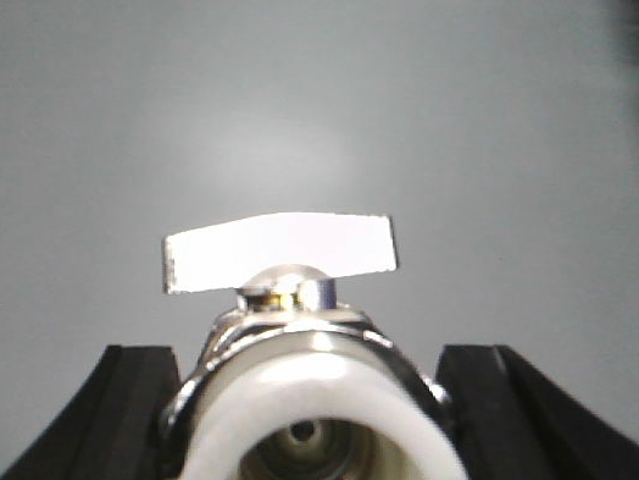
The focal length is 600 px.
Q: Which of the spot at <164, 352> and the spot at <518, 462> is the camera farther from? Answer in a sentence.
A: Comparing the spot at <518, 462> and the spot at <164, 352>, the more distant object is the spot at <164, 352>.
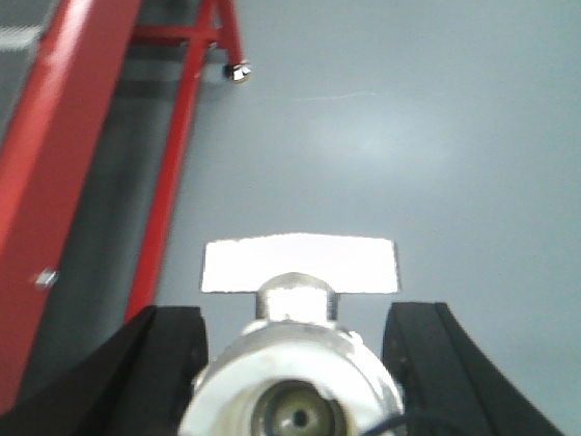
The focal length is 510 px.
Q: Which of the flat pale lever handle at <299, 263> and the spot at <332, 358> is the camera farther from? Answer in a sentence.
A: Comparing the spot at <332, 358> and the flat pale lever handle at <299, 263>, the more distant object is the flat pale lever handle at <299, 263>.
